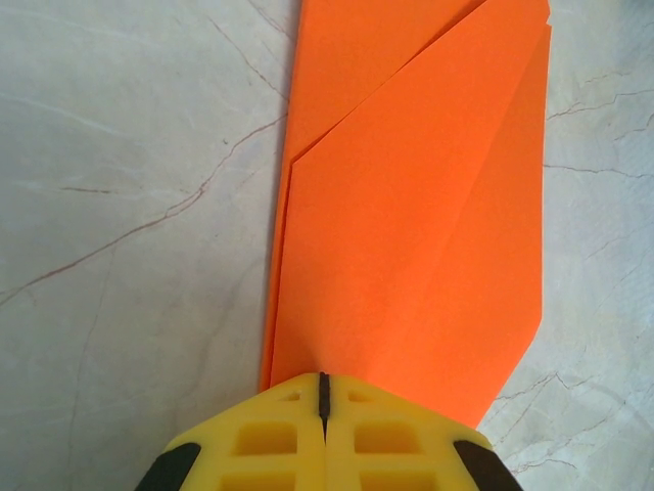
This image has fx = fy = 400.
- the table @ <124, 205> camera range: 7 centimetres
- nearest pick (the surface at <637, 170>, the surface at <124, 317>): the surface at <124, 317>
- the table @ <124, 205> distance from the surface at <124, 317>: 2 centimetres
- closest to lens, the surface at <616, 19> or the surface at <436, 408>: the surface at <436, 408>
